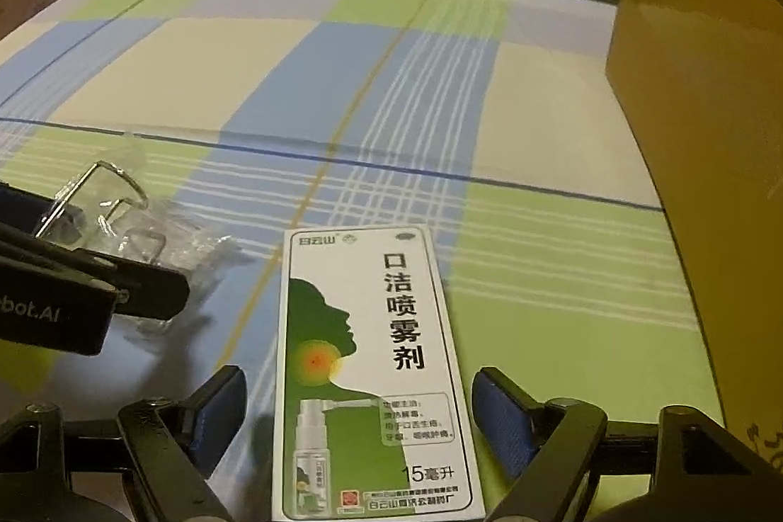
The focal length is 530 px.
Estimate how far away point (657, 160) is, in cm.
25.3
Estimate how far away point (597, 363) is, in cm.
18.9
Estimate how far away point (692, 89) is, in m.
0.206
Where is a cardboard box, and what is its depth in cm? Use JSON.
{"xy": [771, 91], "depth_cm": 13.9}
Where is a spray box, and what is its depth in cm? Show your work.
Pixel: (369, 410)
Edges: (277, 373), (459, 373)
Apparent span = 459 - 277 = 182 px
True span ≈ 5.3 cm
Distance = focal length × true span / apparent span = 530 × 5.3 / 182 = 15.4 cm
